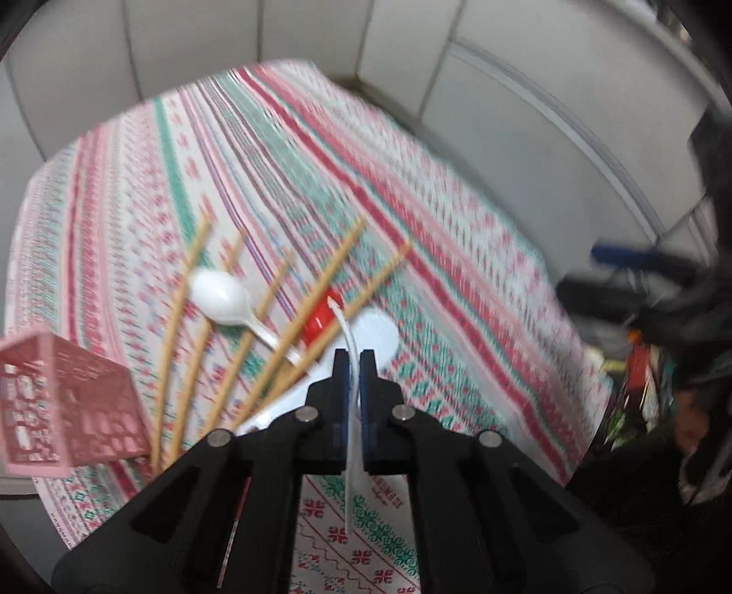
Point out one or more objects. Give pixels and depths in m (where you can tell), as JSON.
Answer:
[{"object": "white rice paddle", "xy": [351, 439]}, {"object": "chopsticks", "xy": [244, 347], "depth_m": 0.194}]

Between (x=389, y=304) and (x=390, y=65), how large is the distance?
990mm

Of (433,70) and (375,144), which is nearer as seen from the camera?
(375,144)

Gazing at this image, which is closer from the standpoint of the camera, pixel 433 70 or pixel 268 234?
pixel 268 234

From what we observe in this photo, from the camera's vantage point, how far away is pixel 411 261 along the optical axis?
0.253 meters

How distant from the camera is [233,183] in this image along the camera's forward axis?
251 millimetres

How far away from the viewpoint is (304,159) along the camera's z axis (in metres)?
0.281

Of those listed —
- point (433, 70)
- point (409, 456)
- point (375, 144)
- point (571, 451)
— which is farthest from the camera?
point (433, 70)

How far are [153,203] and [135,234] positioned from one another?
0.040m

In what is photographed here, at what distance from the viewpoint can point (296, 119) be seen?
1.033 feet

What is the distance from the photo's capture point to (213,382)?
0.587 feet

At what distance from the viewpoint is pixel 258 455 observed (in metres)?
0.057

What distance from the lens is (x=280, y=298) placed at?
217mm

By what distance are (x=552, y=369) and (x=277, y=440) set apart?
0.903 feet

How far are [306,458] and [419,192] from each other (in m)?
0.278

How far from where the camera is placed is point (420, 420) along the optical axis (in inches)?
2.88

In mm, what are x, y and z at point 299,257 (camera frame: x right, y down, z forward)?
(-46, -27, 234)

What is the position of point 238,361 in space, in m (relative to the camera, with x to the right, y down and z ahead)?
(-0.084, 0.052, 0.189)
